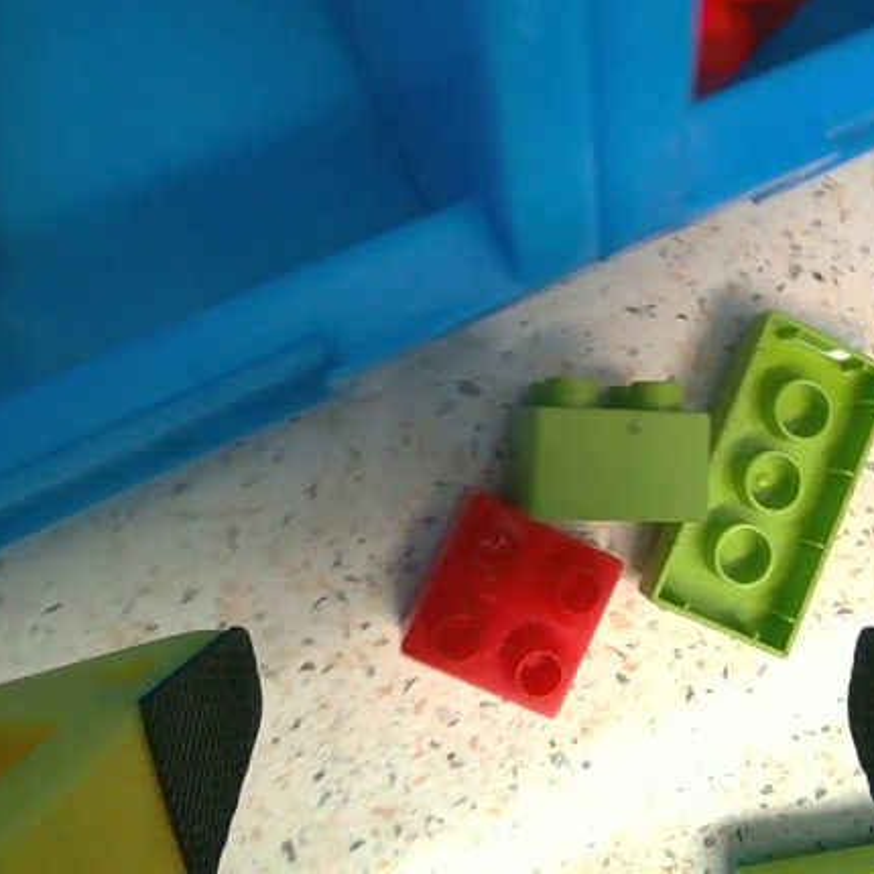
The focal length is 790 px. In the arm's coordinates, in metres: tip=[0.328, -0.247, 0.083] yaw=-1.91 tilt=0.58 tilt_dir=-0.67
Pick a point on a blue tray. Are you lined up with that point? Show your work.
Blue tray: at (503, 82)
Spot straight below the gripper: (500, 596)
Error right in the picture ≈ -0.008 m
Error up in the picture ≈ 0.067 m
Picture right, in the arm's axes = (cos(yaw), sin(yaw)) = (cos(-1.91), sin(-1.91)) = (-0.333, -0.943)
Picture up, in the arm's axes = (-sin(yaw), cos(yaw)) = (0.943, -0.333)
Move = error right * picture right + error up * picture up = -0.008 * (-0.333, -0.943) + 0.067 * (0.943, -0.333) = (0.066, -0.015) m
New position = tip + move = (0.328, -0.247) + (0.066, -0.015) = (0.394, -0.262) m
Distance to move = sqrt(0.066^2 + (-0.015)^2) = 0.068 m
Lined up (within 0.02 m)? 0.068 >= 0.02, so no
